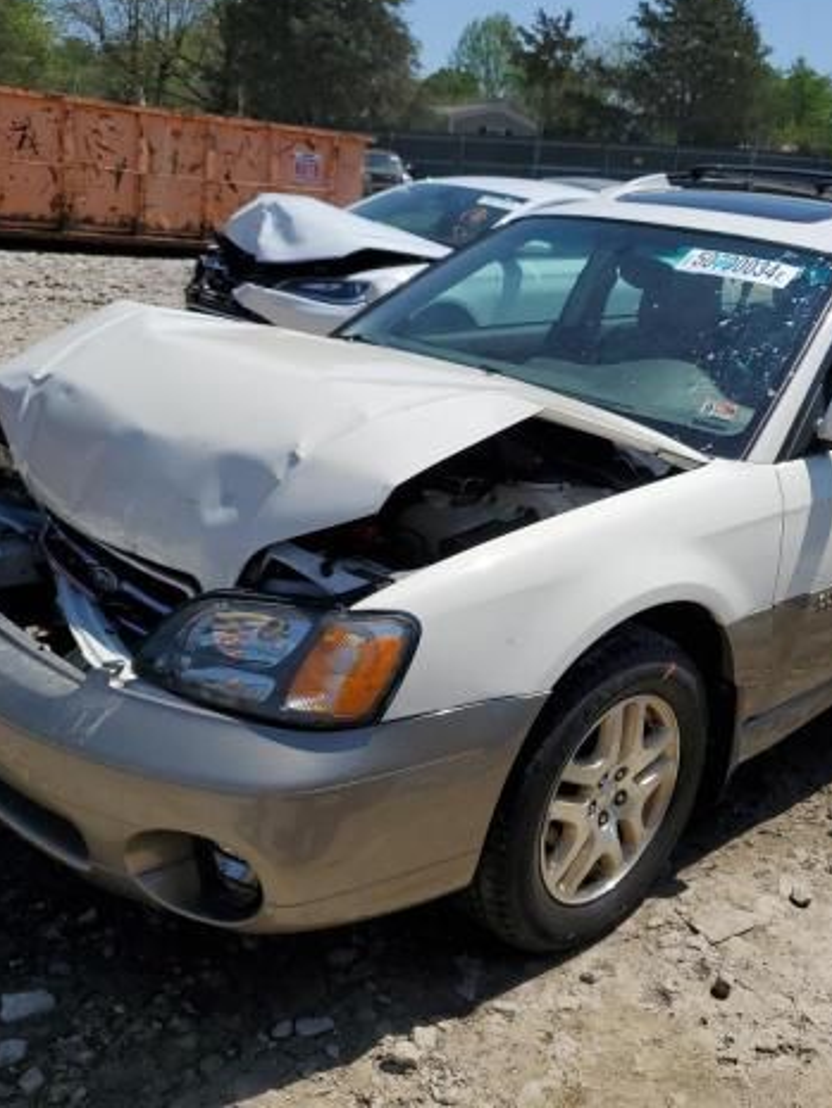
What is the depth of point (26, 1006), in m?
2.65
